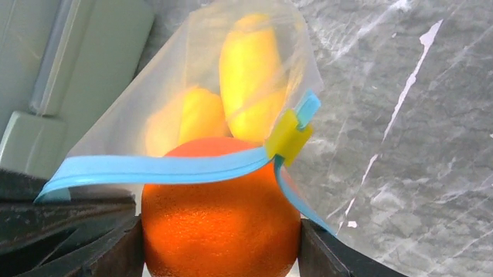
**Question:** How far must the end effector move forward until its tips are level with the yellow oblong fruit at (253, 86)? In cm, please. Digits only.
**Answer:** 18

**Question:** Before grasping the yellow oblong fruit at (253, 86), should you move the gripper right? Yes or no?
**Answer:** Yes.

